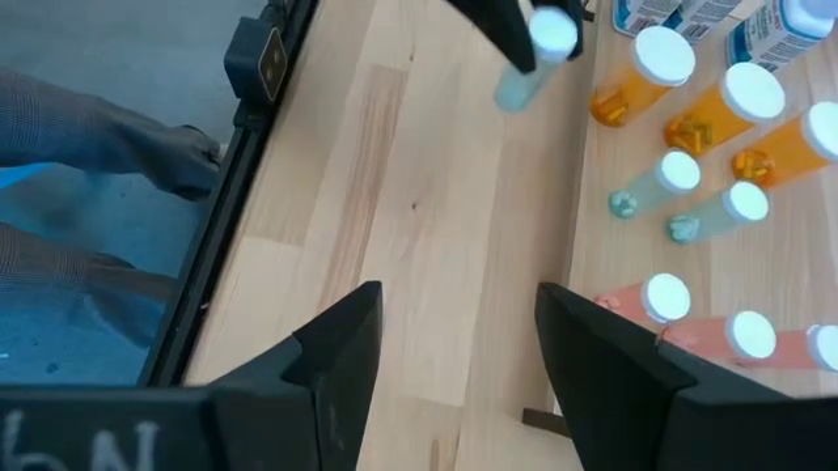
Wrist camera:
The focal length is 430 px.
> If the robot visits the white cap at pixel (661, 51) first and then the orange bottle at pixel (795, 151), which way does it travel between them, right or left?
Right
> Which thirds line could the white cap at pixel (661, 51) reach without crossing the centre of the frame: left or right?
Right
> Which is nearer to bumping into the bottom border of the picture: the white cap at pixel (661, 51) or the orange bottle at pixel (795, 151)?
The orange bottle
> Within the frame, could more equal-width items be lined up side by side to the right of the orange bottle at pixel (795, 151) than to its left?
No
